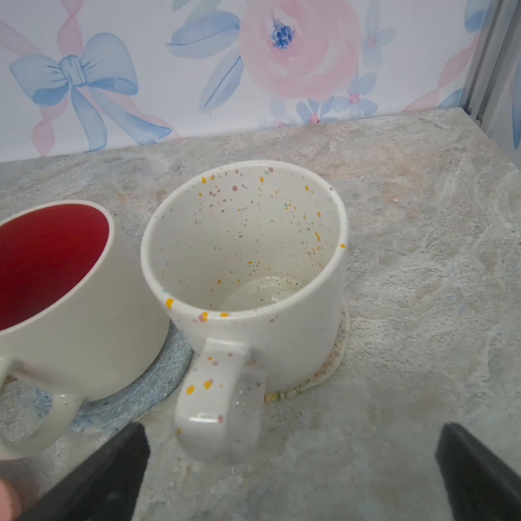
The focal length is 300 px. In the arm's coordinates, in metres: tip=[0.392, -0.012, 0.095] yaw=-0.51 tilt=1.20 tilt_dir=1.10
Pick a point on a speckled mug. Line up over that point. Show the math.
Speckled mug: at (245, 254)
Going straight down, the gripper lands at: (301, 487)
Gap right in the image ≈ -0.032 m
Gap up in the image ≈ 0.115 m
Image right, in the arm's axes = (cos(yaw), sin(yaw)) = (cos(-0.51), sin(-0.51)) = (0.873, -0.488)
Image up, in the arm's axes = (-sin(yaw), cos(yaw)) = (0.488, 0.873)
Move = gap right × image right + gap up × image up = -0.032 × (0.873, -0.488) + 0.115 × (0.488, 0.873) = (0.028, 0.116) m
Goal = tip + move = (0.392, -0.012) + (0.028, 0.116) = (0.420, 0.104) m
Length of the move = √(0.028² + 0.116²) = 0.119 m
Already lined up (within 0.02 m)? 0.119 ≥ 0.02, so no
